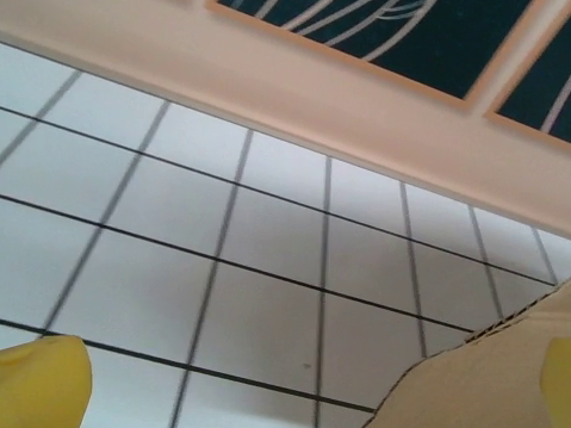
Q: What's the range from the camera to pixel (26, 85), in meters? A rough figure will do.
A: 0.48 m.
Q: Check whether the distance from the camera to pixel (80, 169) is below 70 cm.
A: Yes.
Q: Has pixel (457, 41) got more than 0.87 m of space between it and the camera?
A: No.
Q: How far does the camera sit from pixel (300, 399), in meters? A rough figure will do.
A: Its depth is about 0.36 m.
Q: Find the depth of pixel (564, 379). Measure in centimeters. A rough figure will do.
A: 9 cm or so.
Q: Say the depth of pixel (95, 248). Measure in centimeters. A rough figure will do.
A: 38 cm or so.
